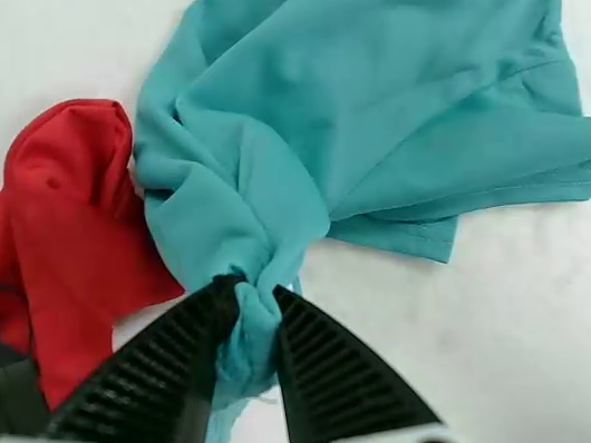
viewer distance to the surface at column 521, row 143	23.2 cm
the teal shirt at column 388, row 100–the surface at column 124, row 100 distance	13.4 cm
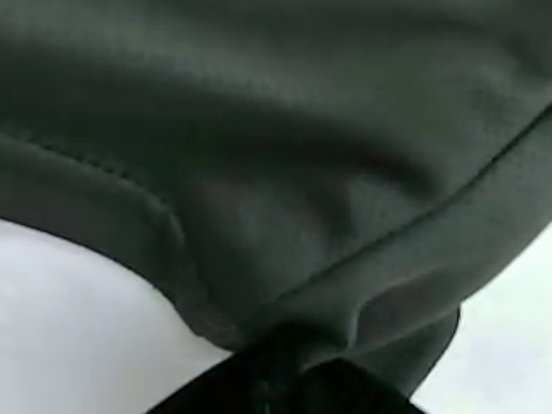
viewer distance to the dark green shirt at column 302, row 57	12.4 cm
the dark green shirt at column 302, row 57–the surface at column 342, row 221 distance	2.8 cm
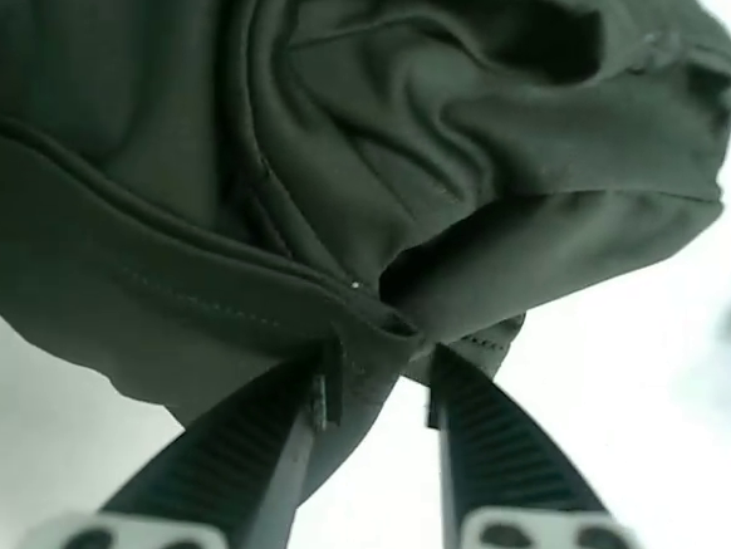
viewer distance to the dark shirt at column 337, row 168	11.5 cm
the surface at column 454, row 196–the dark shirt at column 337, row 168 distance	2.5 cm
